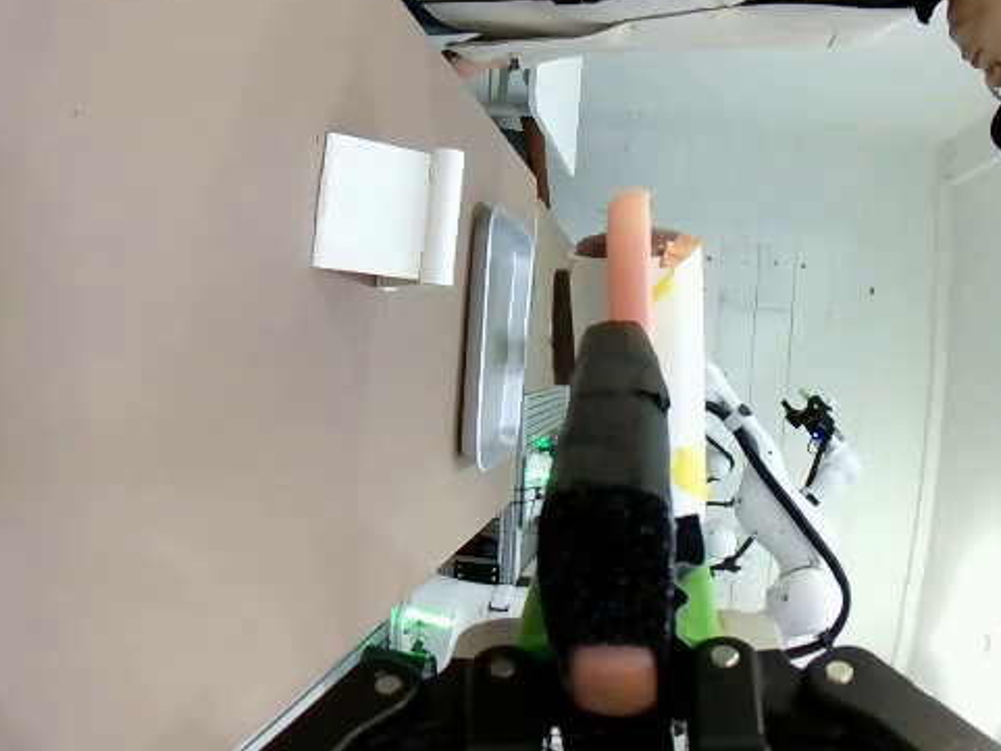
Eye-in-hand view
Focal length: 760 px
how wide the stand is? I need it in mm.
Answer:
108mm
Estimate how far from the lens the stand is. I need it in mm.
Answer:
557mm
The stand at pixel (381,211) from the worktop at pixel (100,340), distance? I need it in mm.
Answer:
275mm
